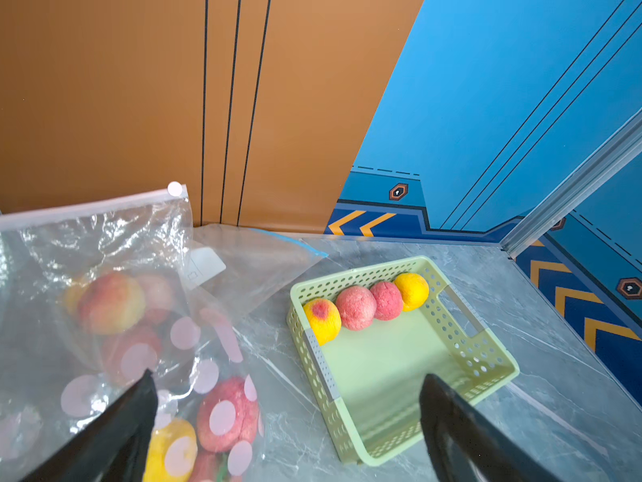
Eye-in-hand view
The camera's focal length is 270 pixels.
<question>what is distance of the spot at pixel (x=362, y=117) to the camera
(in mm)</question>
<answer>464 millimetres.</answer>
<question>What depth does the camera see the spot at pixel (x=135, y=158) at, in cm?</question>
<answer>I'd say 39.7 centimetres.</answer>
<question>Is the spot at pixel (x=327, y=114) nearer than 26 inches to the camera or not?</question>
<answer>Yes.</answer>
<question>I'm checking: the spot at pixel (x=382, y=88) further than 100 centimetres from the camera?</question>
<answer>No.</answer>
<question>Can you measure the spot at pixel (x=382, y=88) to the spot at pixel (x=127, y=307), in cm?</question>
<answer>Just about 45.2 centimetres.</answer>
